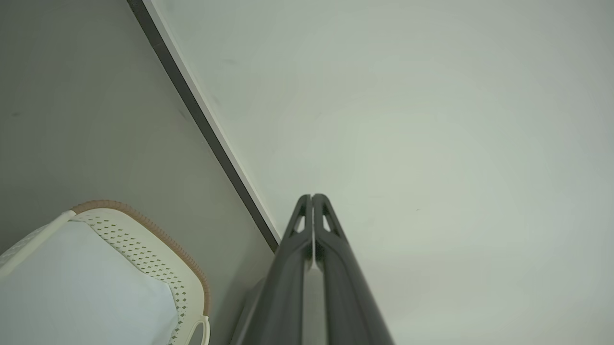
- Roughly how far is the point at (491, 155) from the point at (513, 92) in the actual scene, in metres? Leave out the unit.
= 0.176
- How far apart are the point at (302, 53) and the point at (193, 280) in real space, point to point, in metres? Leave out the unit.
= 0.568
- Hey, which is nearer the camera, the point at (491, 155) or the point at (92, 234)?
= point at (92, 234)
